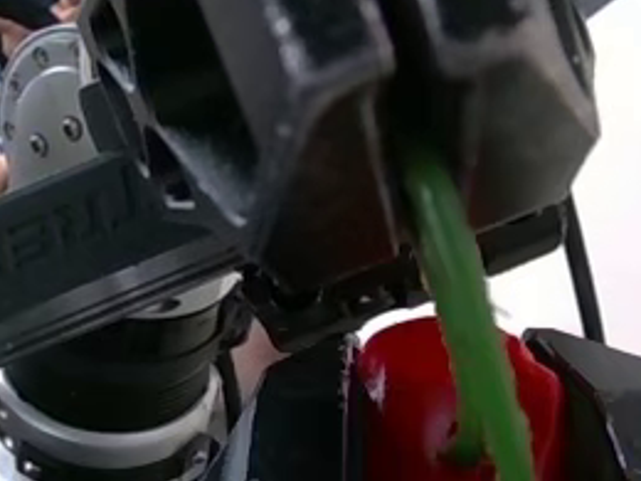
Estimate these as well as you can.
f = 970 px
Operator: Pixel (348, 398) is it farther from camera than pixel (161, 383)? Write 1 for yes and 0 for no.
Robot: 0
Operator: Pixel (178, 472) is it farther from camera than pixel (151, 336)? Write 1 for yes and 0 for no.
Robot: 1
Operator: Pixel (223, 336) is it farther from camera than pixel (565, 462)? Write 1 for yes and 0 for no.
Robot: 1
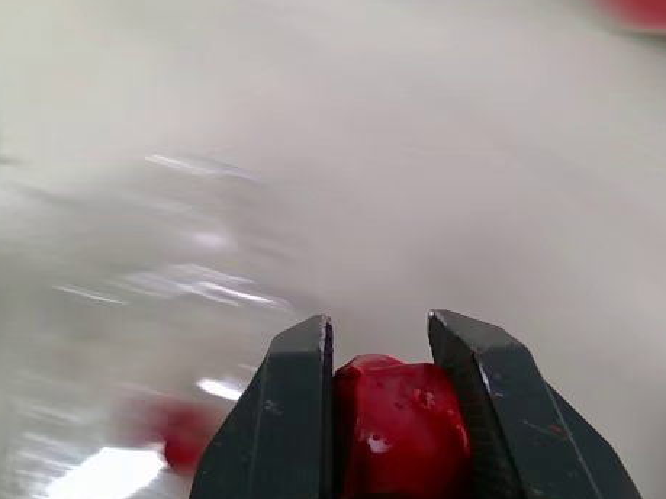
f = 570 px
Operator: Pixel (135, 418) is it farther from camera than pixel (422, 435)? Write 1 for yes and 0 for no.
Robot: 1
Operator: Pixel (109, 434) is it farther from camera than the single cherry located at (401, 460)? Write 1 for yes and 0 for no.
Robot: 1
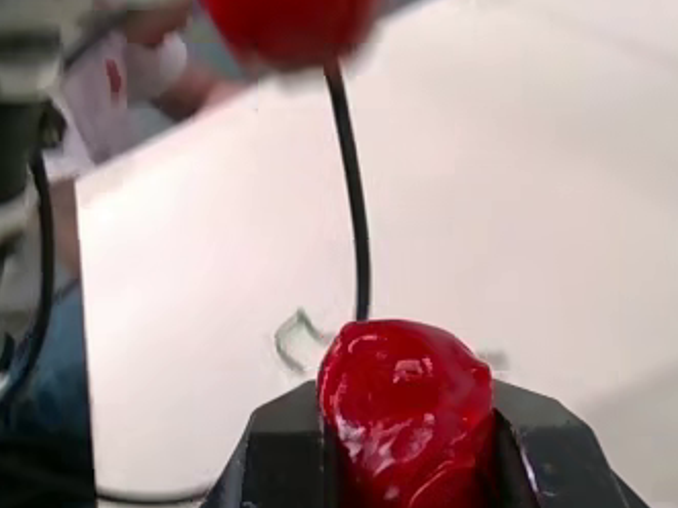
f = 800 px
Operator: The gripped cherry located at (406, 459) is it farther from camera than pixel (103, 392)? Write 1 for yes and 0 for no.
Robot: 0
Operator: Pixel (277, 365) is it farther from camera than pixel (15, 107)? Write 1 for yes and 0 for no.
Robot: 1
